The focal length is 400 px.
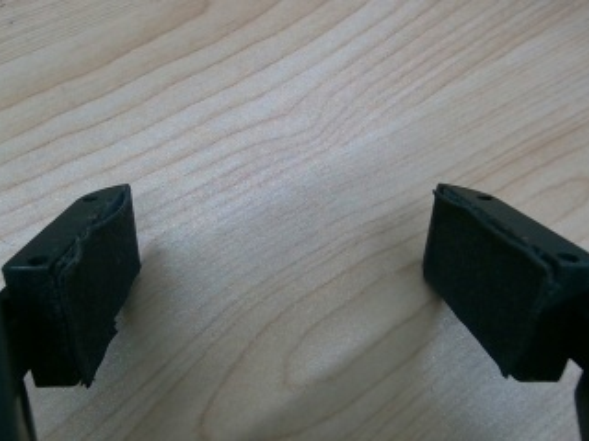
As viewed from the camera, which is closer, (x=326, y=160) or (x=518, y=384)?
(x=518, y=384)

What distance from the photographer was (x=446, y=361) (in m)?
0.097

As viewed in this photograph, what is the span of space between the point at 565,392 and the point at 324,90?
101mm

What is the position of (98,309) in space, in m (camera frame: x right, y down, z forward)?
(-0.036, 0.017, 0.071)

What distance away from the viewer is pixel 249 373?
9.1 centimetres

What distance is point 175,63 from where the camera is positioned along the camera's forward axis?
0.128 m

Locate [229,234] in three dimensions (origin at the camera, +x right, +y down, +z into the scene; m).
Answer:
(-0.017, 0.004, 0.105)

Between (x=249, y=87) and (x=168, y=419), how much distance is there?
9.7 cm

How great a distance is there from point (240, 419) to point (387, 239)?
57 millimetres

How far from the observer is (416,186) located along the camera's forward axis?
0.383ft

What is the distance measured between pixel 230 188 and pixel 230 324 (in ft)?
0.123

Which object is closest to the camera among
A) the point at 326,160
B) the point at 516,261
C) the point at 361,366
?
the point at 516,261

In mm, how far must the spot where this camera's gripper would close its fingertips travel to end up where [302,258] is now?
17

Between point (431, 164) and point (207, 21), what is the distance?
9.0 cm

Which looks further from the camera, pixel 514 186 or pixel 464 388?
pixel 514 186

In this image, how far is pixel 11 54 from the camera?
0.123 m

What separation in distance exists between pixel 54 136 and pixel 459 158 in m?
0.120

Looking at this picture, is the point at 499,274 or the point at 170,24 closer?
the point at 499,274

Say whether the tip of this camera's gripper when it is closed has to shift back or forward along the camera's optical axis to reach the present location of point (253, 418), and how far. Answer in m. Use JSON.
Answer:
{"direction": "back", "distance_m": 0.021}

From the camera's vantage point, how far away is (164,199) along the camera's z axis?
0.107 meters

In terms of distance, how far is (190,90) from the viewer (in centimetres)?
12.4

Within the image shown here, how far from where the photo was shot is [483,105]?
133mm

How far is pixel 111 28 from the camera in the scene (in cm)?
13.2

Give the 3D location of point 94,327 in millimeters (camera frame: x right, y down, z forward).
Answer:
(-36, 20, 69)

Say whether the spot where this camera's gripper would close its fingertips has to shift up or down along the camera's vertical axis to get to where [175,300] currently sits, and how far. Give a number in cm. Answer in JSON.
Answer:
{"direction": "down", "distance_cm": 2.4}

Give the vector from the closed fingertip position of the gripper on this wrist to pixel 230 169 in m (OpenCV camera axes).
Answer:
(-0.012, -0.010, 0.005)

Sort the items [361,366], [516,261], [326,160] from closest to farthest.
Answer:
[516,261] → [361,366] → [326,160]
